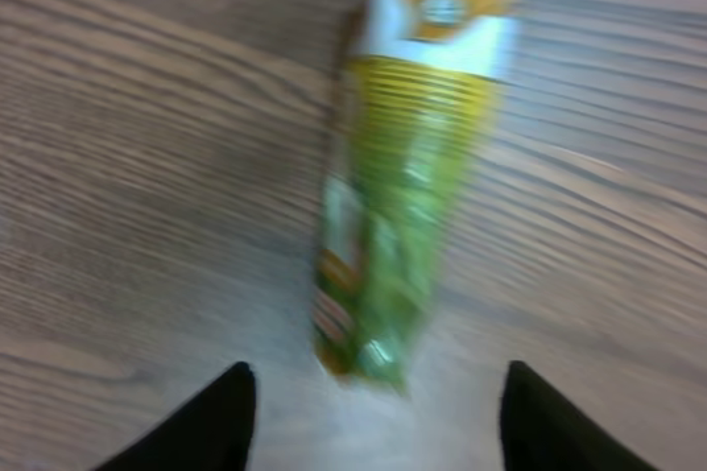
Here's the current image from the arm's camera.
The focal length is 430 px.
Where is the snack bag at column 424, row 69 left-right relative to the gripper fingers, and how far, in centimeters?

Right 1.5 cm.

Up-down offset from the TCP line to the snack bag at column 424, row 69, per the wrist camera?
Options: up 6.2 cm | down 6.2 cm

up 6.2 cm

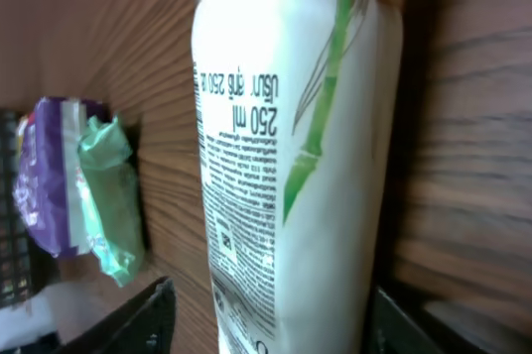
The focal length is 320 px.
Where is the purple packet at column 47, row 193 left-right relative to the gripper fingers, and how far?
Options: right 17.7 cm | left 17.7 cm

left 17.7 cm

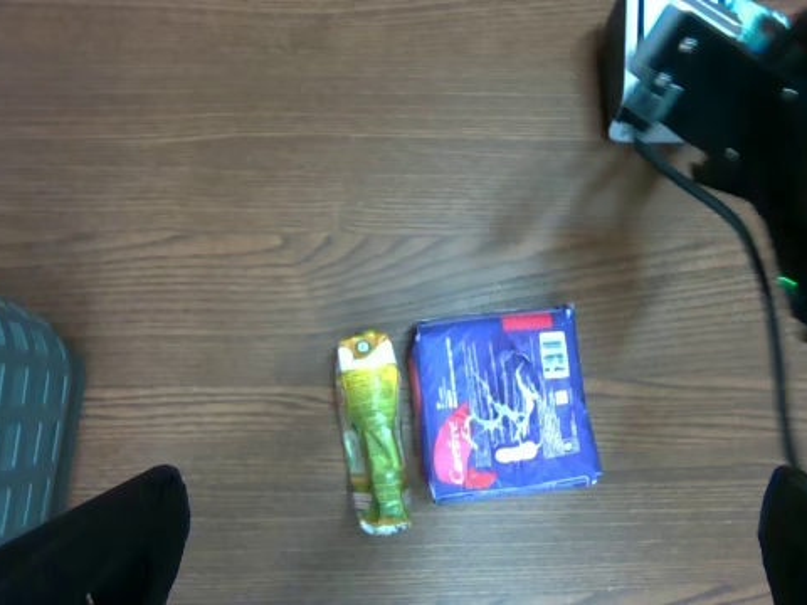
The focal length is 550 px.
Where is the grey basket at column 4, row 372 left-right relative to the gripper fingers, and how far?
Options: left 26.6 cm | right 26.6 cm

left 26.6 cm

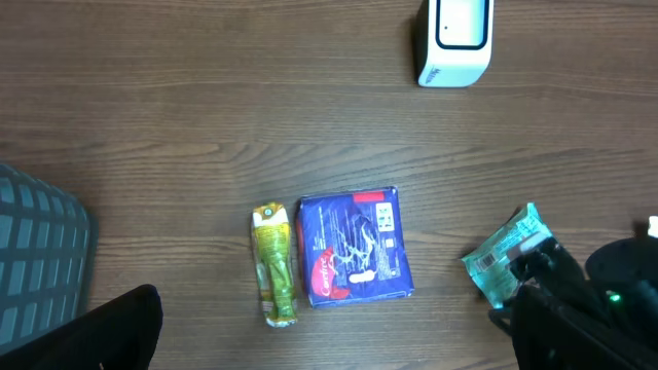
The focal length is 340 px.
Where is the teal packet at column 501, row 286 left-right relative to the gripper fingers, and how far?
Options: right 20.1 cm | left 20.1 cm

right 20.1 cm

